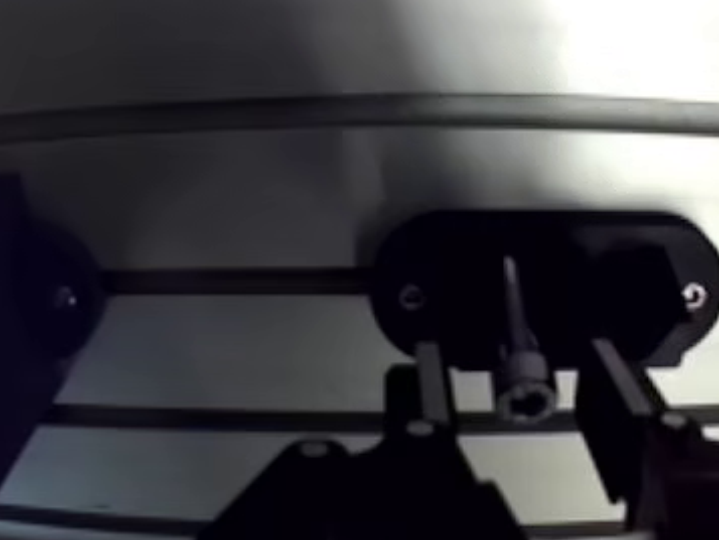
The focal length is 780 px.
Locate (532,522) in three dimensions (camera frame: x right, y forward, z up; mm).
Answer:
(62, 261, -90)

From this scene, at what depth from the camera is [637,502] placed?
5.17 inches

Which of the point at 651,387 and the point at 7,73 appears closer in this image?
the point at 651,387

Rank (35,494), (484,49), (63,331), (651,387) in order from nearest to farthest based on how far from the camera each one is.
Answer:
(651,387), (484,49), (63,331), (35,494)

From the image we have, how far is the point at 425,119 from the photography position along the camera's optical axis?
0.21 meters

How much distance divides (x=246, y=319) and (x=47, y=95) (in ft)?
0.29

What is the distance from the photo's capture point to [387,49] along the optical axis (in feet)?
0.64

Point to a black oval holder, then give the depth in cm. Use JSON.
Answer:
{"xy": [448, 273], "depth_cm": 20.4}

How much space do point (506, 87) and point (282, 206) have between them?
69 millimetres

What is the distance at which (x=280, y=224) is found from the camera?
0.22 metres

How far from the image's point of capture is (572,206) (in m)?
0.21

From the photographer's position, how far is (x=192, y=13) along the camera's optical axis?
7.57 inches

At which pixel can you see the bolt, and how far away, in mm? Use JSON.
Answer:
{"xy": [522, 391], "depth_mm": 170}

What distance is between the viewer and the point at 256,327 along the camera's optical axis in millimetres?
231

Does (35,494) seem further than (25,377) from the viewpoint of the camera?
Yes

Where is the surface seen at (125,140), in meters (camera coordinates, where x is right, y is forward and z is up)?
(-0.065, 0.208, 0.037)

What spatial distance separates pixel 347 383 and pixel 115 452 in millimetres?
88

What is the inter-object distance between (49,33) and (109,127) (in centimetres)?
3.3

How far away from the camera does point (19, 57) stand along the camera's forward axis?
7.81 inches
